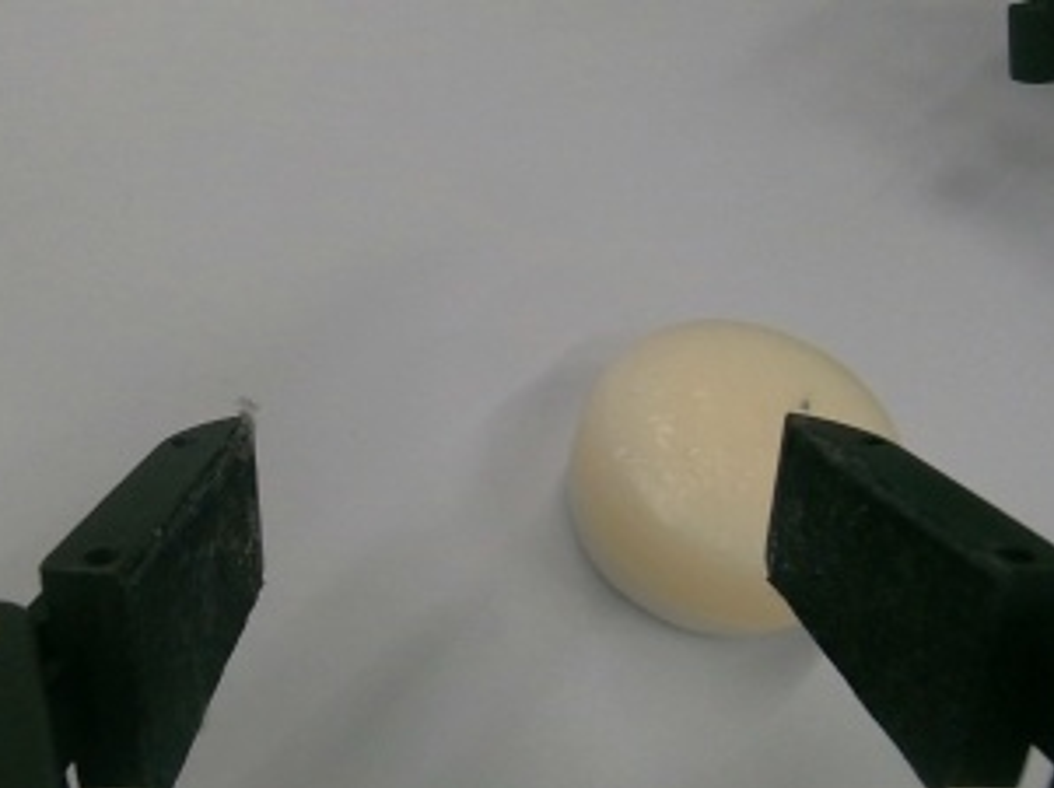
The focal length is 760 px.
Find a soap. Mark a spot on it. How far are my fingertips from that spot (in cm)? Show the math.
Where the fingertips would meet: at (502, 471), depth ≈ 11.4 cm
Soap: at (670, 471), depth ≈ 14.5 cm
Forward = object depth - fingertip depth = 14.5 - 11.4 = 3.1 cm
Right of the fingertips ≈ 3.5 cm
Down from the fingertips ≈ 0.2 cm
Total distance = √(forward² + right² + down²) = √(3.1² + 3.5² + 0.2²) = 4.7 cm
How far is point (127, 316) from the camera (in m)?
0.206
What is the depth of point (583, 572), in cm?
16.9
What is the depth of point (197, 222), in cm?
22.8
